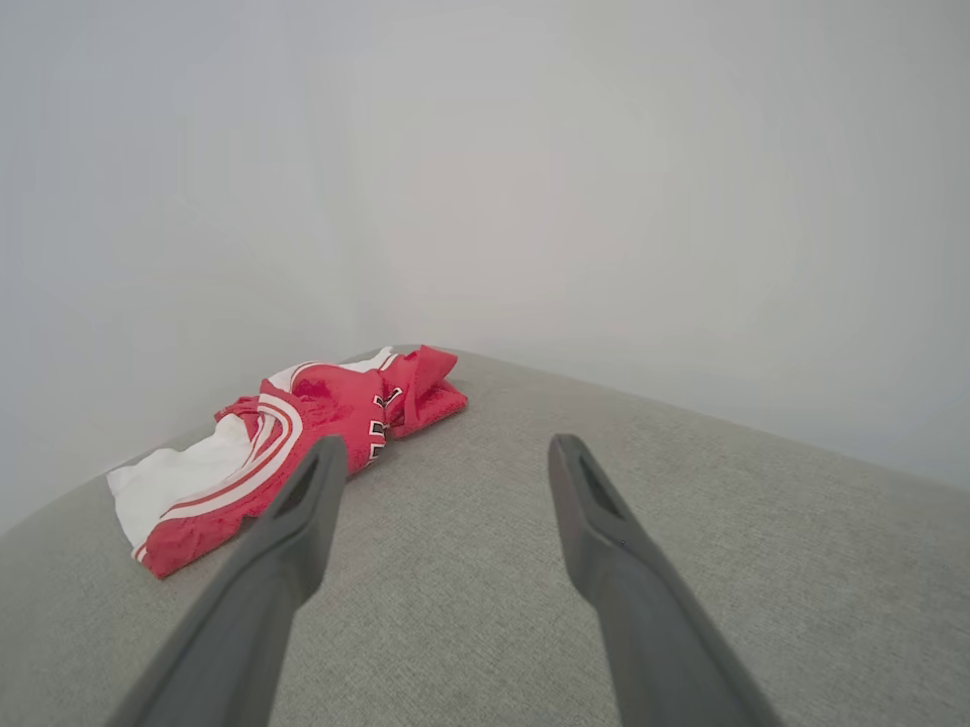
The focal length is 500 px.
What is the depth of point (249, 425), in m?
0.44
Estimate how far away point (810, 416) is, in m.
0.46
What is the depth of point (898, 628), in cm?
22.0
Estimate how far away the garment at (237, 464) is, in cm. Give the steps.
Physical span ≈ 27.9 cm
Edge pixels: (122, 528), (444, 352)
Apparent span = √((444 − 122)² + (528 − 352)²) = 367 px
Depth = focal length × physical span / apparent span = 500 × 27.9 / 367 = 38.0 cm
